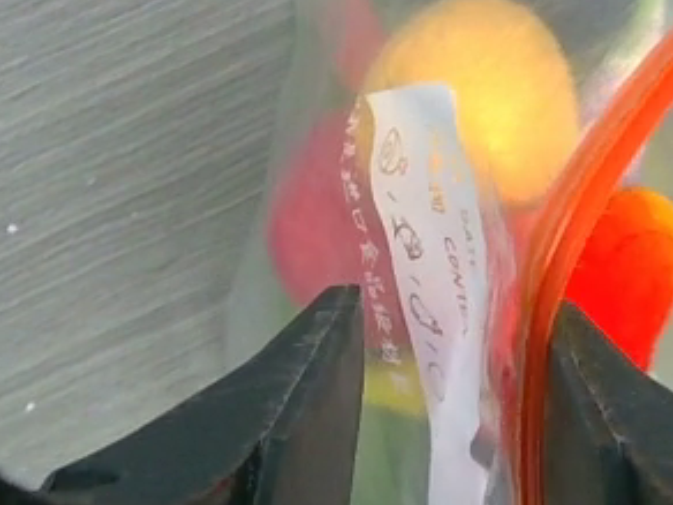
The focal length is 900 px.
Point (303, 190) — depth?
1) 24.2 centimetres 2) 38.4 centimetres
2) 38.4 centimetres
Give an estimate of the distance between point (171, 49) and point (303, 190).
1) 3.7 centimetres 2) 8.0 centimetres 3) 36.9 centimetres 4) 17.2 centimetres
2) 8.0 centimetres
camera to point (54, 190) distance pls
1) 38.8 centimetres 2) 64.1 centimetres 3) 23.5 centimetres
1) 38.8 centimetres
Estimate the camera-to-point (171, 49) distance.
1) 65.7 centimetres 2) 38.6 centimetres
2) 38.6 centimetres
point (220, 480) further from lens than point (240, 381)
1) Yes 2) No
2) No
